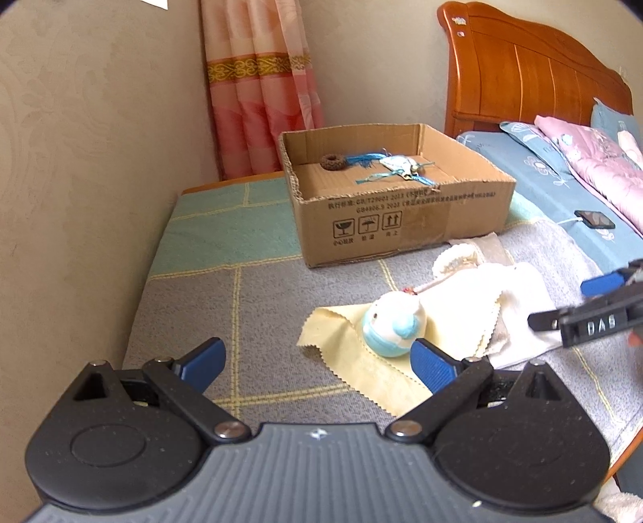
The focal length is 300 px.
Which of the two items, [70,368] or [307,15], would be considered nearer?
[70,368]

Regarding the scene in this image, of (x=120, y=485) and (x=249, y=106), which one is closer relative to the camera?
(x=120, y=485)

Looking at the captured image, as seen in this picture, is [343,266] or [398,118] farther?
[398,118]

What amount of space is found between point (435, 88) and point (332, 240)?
124.1cm

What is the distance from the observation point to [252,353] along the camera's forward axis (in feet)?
0.754

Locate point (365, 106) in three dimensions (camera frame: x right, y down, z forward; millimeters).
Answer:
(202, -695, 1124)

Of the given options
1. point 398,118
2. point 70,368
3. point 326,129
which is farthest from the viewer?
point 398,118

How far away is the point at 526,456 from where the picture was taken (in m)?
0.042

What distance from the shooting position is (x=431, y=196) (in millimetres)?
266

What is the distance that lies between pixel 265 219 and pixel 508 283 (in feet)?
0.948

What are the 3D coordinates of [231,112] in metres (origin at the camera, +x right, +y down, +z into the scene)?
(-0.237, -0.430, 0.713)

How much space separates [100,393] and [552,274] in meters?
0.394

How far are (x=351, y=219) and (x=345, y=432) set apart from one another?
22.3 cm

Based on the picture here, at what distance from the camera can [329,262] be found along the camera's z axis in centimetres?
29.5

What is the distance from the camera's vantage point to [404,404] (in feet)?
0.619

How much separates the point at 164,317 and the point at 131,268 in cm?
8.2

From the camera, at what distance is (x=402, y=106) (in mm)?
1143

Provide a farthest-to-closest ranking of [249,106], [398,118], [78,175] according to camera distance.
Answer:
[398,118] > [249,106] > [78,175]

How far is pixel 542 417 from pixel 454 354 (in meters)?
0.158

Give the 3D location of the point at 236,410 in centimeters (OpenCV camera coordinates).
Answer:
(-5.8, 10.0, 19.3)

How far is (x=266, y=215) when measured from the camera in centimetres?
37.9

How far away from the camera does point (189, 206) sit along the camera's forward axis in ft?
1.372

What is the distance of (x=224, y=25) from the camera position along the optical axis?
567 millimetres
